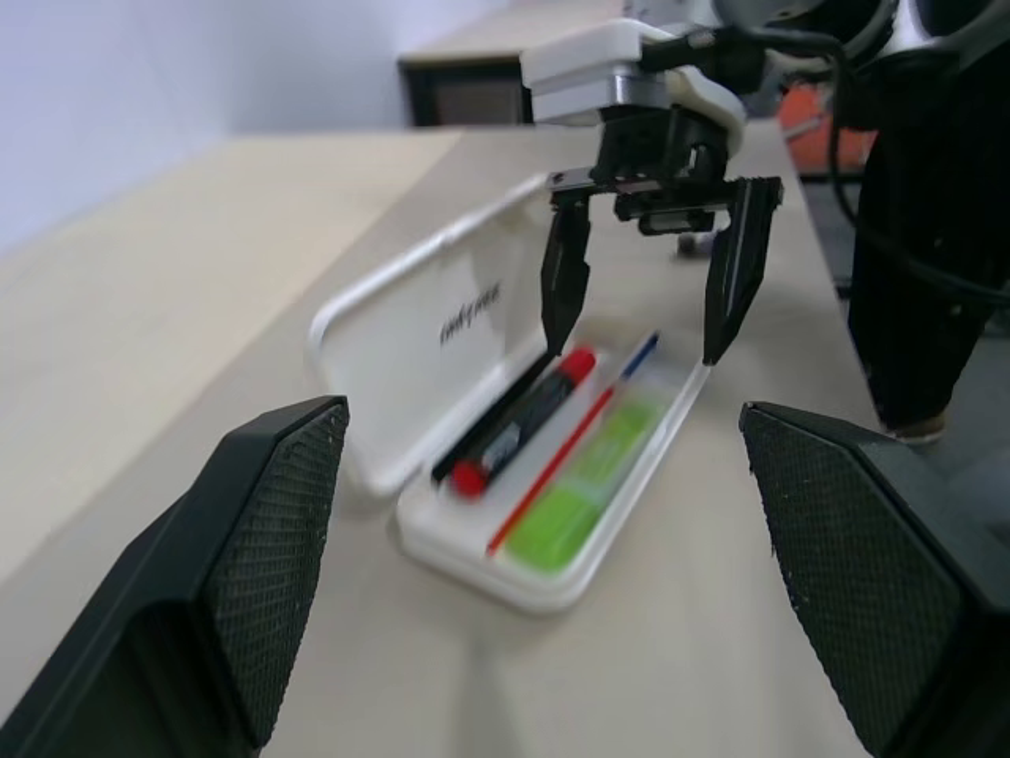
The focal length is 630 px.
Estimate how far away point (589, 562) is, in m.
0.247
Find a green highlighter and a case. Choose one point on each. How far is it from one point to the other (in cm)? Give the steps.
Green highlighter: pixel (553, 532), depth ≈ 25.8 cm
Case: pixel (430, 338), depth ≈ 29.6 cm
Gap across the image ≈ 10.0 cm
Depth gap = 29.6 − 25.8 = 3.8 cm
Straight-line distance = √(gap across the image² + depth gap²) = √(10.0² + 3.8²) = 10.7 cm
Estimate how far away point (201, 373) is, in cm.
41.4
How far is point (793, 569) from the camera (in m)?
0.087
